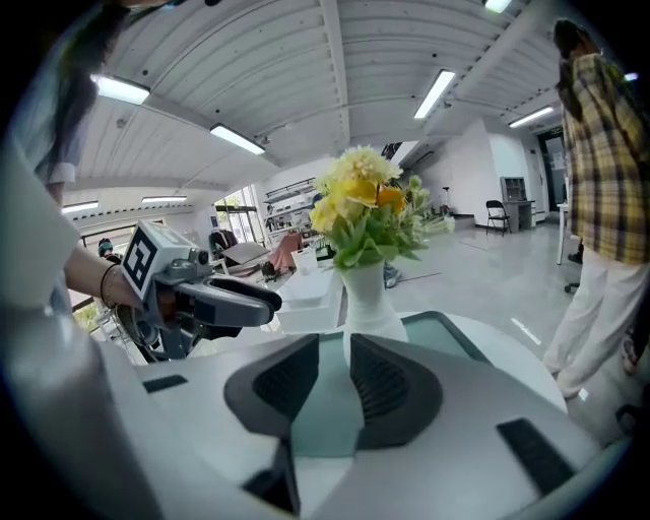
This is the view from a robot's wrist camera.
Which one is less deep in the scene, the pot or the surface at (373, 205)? the surface at (373, 205)
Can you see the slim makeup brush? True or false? false
